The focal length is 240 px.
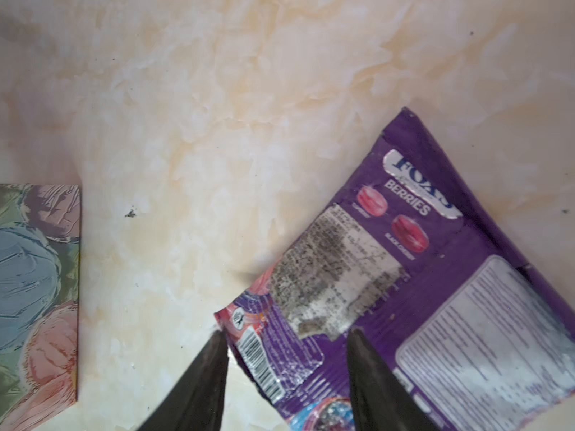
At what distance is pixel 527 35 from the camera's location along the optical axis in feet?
0.381

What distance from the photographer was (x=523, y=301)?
3.99 inches

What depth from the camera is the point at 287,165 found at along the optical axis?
16.3cm

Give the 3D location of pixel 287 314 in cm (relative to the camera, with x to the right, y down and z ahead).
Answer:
(0.0, 4.8, 12.9)

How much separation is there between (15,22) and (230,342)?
43.4cm

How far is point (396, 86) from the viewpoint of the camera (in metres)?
0.137

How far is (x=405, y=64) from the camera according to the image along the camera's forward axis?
13.5cm

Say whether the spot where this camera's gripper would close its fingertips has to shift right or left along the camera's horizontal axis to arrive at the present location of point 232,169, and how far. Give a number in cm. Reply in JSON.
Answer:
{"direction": "left", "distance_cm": 3.9}

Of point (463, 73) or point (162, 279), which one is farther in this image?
point (162, 279)

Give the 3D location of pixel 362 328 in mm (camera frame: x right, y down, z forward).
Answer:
(34, 48, 114)

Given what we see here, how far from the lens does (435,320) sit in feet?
0.353

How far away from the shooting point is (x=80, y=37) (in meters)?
0.236

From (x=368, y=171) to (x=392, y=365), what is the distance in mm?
87

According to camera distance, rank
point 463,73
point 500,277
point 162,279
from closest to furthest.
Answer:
point 500,277, point 463,73, point 162,279

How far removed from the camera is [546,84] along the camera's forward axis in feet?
0.376

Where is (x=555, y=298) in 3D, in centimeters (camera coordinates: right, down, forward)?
(10.8, 3.1, 10.0)

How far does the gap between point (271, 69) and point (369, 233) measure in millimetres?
124

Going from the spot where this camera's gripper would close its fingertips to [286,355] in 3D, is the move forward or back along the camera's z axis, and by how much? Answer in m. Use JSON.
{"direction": "forward", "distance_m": 0.030}

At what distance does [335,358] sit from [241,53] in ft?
0.627

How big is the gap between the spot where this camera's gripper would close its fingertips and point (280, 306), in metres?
0.036

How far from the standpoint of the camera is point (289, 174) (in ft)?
0.534

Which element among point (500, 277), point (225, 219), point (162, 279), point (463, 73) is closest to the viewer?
point (500, 277)

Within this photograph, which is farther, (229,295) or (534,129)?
(229,295)

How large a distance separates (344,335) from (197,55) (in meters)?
0.210

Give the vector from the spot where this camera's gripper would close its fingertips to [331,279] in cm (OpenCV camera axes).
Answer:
(2.4, -1.7, 2.6)

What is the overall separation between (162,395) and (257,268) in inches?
5.57

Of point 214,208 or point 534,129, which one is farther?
point 214,208
